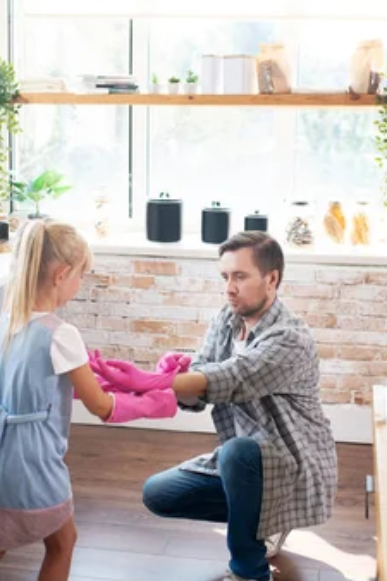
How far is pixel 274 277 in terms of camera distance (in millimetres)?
2797

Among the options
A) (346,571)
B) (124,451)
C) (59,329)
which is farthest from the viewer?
(124,451)

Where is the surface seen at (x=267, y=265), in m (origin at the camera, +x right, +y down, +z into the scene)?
(0.21, -0.07, 2.76)

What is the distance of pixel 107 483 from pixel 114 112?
1.77 metres

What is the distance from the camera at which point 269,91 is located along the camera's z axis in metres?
4.14

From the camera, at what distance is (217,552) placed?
10.4 feet

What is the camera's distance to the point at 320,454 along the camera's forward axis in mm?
2832

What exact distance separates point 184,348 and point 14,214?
1.00 m

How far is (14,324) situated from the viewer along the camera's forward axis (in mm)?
2290

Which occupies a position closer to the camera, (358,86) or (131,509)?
(131,509)

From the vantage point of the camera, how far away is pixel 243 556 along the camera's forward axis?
9.12 ft

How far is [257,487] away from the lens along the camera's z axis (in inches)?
107

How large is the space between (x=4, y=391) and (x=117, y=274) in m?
1.92

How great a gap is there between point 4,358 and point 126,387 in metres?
0.39

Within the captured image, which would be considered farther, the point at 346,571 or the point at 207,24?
the point at 207,24

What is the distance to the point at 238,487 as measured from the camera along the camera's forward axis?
271 centimetres

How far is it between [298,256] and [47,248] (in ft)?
6.26

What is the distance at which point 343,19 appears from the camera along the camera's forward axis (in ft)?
14.1

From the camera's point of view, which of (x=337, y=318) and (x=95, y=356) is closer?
(x=95, y=356)

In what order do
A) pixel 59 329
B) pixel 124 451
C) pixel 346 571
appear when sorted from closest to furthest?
pixel 59 329
pixel 346 571
pixel 124 451

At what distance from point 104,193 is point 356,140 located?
46.5 inches

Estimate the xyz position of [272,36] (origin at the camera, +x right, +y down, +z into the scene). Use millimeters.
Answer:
(353, -1133, 4361)

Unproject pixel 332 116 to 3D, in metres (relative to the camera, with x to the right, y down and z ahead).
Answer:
(0.62, -0.78, 4.38)
